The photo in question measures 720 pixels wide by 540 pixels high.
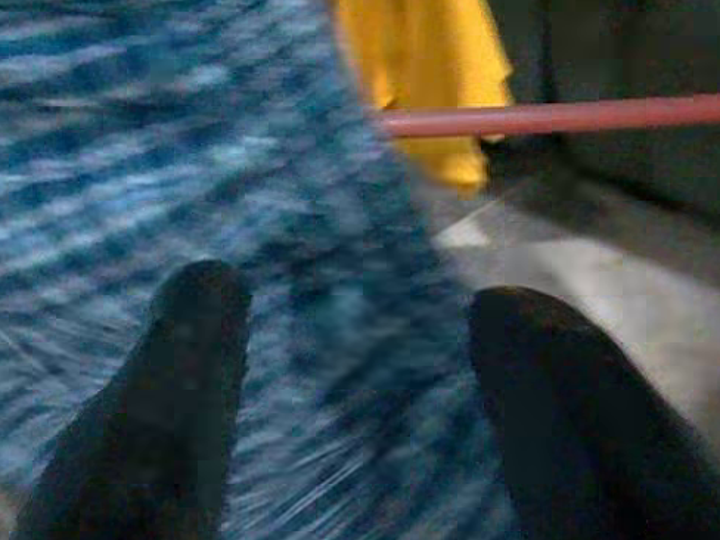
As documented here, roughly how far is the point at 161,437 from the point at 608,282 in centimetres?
98.4

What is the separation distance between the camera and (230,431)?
0.07 metres

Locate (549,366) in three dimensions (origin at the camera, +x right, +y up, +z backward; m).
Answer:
(0.023, -0.012, -0.073)

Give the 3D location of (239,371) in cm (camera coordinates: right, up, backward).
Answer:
(-1.7, -1.4, -8.2)

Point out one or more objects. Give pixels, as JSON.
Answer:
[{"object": "plaid cloth", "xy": [93, 198]}]

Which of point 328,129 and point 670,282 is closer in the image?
point 328,129

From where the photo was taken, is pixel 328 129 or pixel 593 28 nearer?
pixel 328 129

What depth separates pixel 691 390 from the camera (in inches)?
33.11

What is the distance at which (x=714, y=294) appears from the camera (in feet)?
3.00

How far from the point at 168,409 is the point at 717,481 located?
0.06 metres

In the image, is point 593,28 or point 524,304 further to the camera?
point 593,28

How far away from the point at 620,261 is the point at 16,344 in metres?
0.98

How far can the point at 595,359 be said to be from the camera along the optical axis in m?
0.07

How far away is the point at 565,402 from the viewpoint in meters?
0.07

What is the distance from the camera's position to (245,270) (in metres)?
0.12

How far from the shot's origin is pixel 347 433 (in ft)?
0.41

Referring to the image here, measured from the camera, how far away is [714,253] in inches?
37.81

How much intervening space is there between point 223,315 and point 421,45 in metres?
0.72
